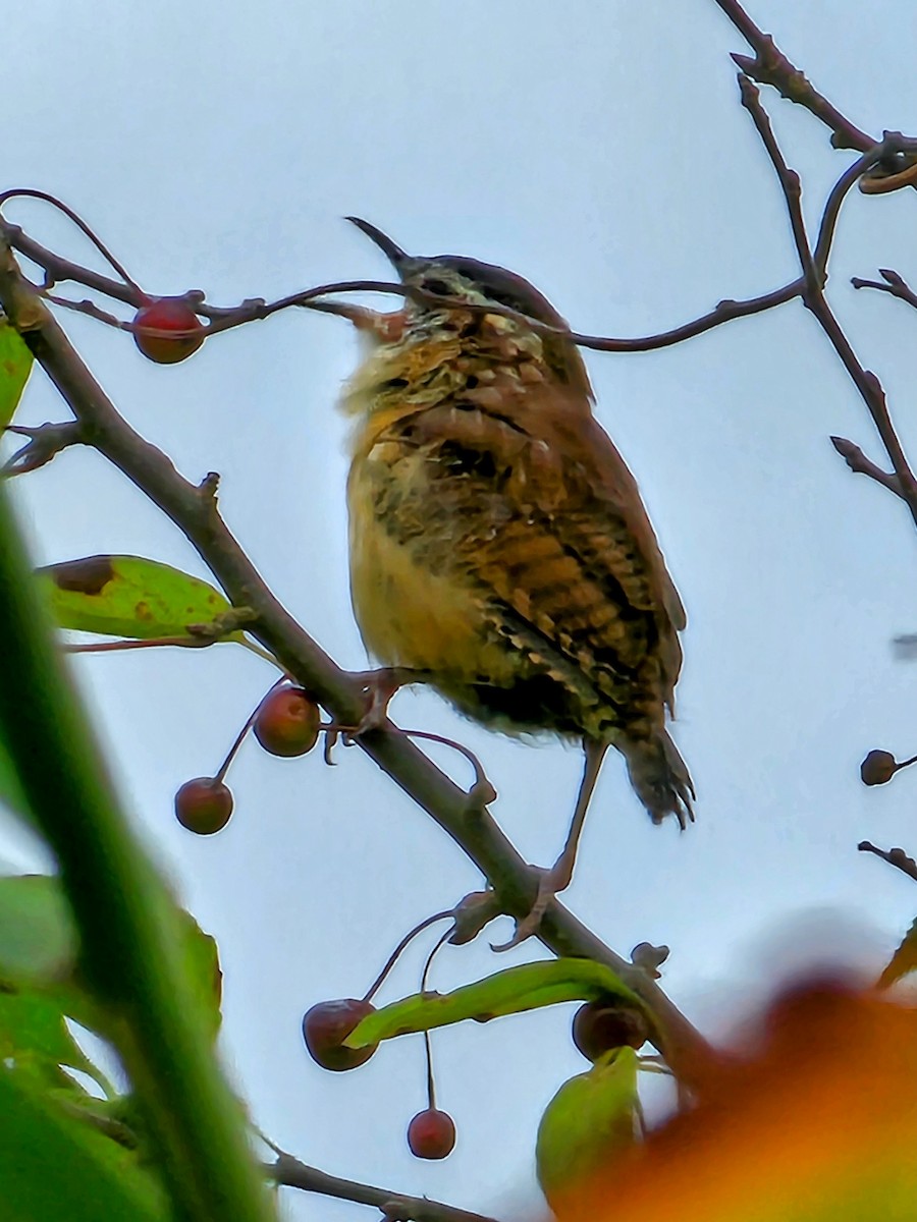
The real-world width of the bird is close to 48 mm.
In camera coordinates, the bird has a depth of 372 mm.
